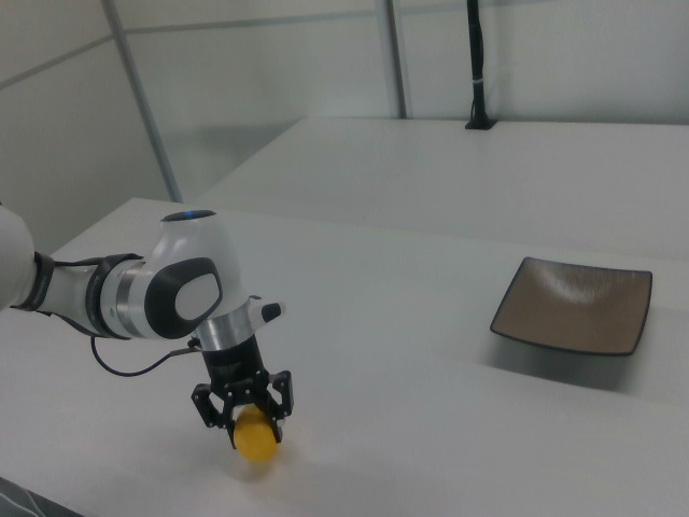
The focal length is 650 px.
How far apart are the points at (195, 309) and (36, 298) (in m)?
0.170
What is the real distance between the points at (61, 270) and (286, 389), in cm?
33.1
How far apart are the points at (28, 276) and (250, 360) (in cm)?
35.0
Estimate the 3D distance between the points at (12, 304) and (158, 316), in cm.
17.3
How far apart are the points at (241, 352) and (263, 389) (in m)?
0.073
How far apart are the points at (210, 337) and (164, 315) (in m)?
0.117
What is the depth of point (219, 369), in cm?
86.2
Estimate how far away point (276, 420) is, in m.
0.917
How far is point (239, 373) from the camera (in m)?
0.865
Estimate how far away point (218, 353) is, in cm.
86.1
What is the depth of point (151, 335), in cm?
74.5
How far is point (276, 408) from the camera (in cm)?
92.5
